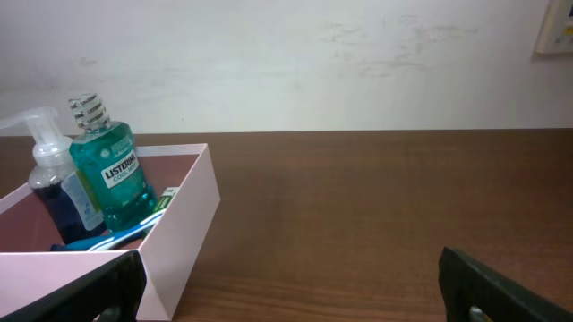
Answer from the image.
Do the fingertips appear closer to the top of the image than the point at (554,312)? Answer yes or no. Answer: yes
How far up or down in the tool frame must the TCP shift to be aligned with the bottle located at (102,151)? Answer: down: 57 mm
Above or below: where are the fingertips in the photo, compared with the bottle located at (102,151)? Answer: below
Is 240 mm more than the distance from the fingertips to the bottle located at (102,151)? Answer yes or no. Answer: no
